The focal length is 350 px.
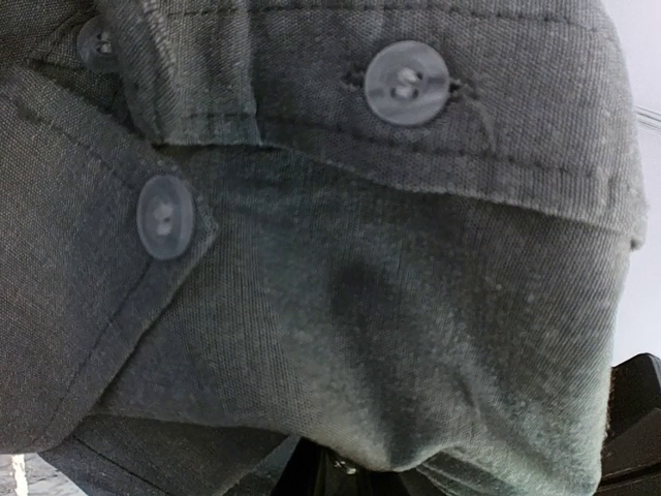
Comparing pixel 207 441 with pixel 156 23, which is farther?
pixel 207 441

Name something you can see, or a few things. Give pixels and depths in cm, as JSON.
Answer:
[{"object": "button", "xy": [407, 83], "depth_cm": 5.6}]

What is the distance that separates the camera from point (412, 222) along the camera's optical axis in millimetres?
68

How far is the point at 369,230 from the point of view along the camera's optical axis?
0.071 metres

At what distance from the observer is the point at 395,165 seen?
6.2 cm

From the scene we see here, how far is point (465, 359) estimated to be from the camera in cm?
6.8

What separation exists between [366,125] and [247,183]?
0.095 ft

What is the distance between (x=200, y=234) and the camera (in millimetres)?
70

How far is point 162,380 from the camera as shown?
7.4 centimetres

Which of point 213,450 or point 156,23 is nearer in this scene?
point 156,23

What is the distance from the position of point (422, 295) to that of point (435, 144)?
3.0cm

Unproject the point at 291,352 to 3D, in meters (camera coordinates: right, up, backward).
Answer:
(-0.010, -0.021, -0.072)

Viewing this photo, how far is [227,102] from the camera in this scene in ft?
0.221

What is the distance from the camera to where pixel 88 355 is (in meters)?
0.072

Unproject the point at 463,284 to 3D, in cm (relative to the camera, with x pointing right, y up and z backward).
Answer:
(2.5, -0.6, -6.6)

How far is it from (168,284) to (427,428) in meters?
0.065

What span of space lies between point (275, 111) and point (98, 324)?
0.068m
